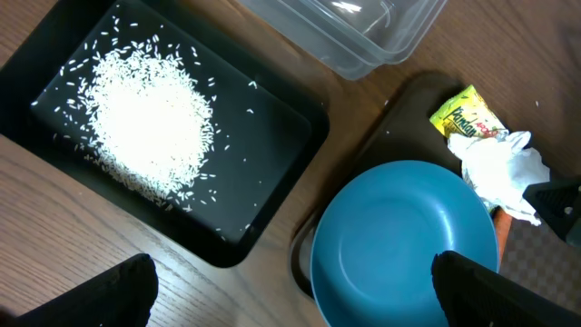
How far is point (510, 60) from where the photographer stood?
376mm

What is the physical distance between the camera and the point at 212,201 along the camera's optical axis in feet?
1.027

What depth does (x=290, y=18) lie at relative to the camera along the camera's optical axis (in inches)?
11.41

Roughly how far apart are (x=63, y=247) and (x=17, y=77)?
169 mm

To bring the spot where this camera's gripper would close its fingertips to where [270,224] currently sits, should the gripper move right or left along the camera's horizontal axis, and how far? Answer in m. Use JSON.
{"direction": "left", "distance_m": 0.023}

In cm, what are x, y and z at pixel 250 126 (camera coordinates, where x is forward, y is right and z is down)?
(32.1, -4.6, -4.1)

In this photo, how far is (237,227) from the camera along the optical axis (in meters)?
0.315

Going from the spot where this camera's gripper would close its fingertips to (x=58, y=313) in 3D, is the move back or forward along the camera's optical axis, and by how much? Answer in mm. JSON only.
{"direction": "back", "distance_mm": 35}

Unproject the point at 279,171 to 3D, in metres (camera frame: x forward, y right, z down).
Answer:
(0.324, -0.015, 0.008)

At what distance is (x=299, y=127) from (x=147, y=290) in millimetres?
255

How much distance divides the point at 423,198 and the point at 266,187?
180mm

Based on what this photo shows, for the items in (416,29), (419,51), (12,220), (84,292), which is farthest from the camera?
(419,51)

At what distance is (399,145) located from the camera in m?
0.345

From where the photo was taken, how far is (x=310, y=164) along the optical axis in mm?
331

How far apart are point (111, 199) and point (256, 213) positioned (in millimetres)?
146

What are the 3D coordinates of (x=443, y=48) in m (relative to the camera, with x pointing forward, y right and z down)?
(0.362, 0.186, -0.143)

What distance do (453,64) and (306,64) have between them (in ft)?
0.611

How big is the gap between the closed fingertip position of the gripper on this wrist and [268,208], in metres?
0.223

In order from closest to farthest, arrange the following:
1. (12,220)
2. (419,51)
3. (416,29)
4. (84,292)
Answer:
(84,292), (416,29), (12,220), (419,51)

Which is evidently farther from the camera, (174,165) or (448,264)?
(174,165)

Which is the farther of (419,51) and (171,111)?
(419,51)

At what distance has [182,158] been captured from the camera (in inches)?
12.19

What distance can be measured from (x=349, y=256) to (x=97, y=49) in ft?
1.138

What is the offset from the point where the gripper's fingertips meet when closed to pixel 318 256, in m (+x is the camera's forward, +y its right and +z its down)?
(0.215, 0.028, 0.063)

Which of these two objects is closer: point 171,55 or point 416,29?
point 416,29

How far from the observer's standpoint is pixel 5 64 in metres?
0.266

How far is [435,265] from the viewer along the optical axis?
96 millimetres
